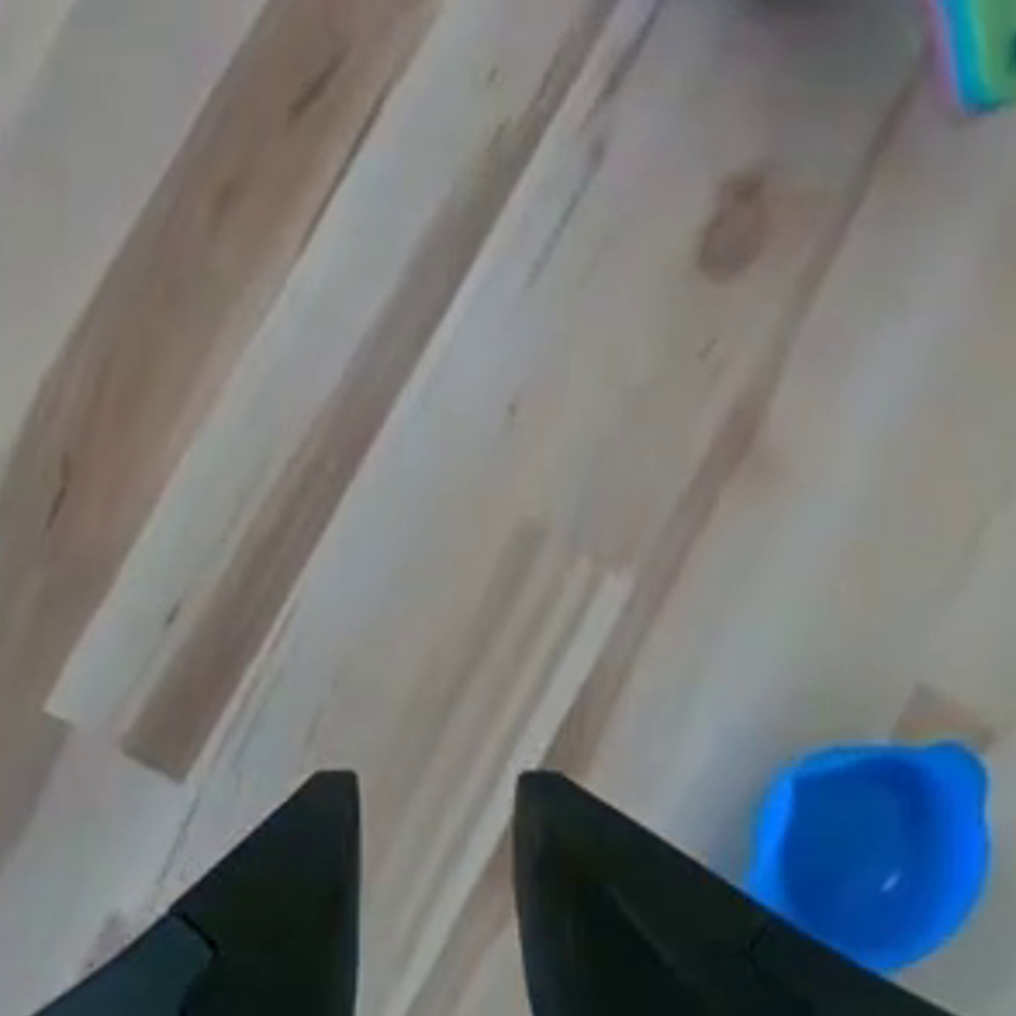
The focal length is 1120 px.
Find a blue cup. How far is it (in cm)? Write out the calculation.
Pixel: (869, 869)
Opposite edges: (755, 858), (986, 858)
Size in pixels = 986 - 755 = 231 px
True size ≈ 6.6 cm
Distance from the camera = focal length × true size / size in pixels = 1120 × 6.6 / 231 = 32.0 cm
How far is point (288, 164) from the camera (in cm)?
32.0
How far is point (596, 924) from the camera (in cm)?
8.0
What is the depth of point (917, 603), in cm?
34.7
